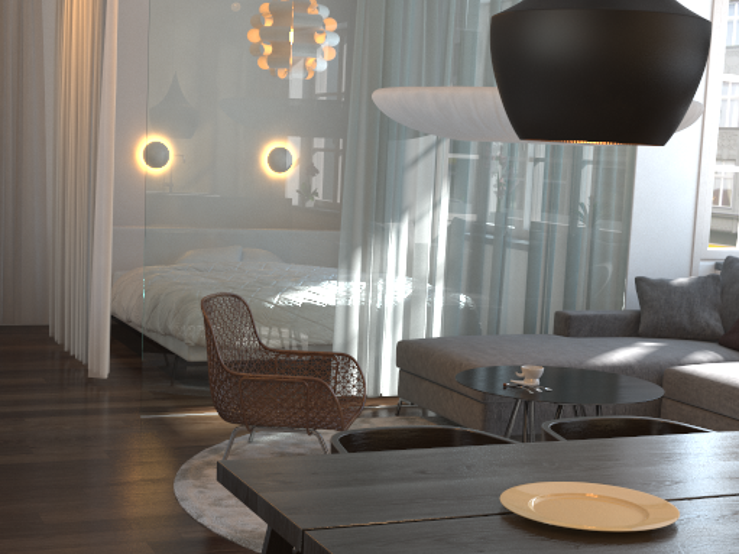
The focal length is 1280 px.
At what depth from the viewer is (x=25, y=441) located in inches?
227

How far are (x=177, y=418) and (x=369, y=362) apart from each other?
3.64 feet

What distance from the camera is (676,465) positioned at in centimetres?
300

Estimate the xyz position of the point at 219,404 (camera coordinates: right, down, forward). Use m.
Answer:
(-0.67, 0.56, 5.63)

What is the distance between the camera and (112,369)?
304 inches

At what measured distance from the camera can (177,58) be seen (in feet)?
20.6

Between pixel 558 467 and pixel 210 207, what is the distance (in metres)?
3.81

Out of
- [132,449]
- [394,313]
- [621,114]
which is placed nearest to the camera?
[621,114]

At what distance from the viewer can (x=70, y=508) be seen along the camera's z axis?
15.6 ft

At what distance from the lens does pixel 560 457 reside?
302 cm

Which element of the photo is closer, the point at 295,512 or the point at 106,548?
the point at 295,512

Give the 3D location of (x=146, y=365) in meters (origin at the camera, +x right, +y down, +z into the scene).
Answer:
(-1.12, 0.44, 6.39)

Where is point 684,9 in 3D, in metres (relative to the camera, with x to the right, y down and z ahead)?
(0.57, -0.48, 2.33)

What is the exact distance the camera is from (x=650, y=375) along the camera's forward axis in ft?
20.4

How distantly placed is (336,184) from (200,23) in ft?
3.51

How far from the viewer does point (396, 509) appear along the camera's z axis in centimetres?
251

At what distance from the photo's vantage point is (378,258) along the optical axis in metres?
6.84

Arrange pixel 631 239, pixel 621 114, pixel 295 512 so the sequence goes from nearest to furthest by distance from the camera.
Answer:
1. pixel 621 114
2. pixel 295 512
3. pixel 631 239

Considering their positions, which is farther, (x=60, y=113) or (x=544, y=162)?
(x=60, y=113)

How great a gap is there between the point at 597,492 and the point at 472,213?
4.44m

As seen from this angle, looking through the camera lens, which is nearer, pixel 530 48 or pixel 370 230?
pixel 530 48

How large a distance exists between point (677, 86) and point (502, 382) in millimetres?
2968

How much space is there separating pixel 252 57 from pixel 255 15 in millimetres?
205
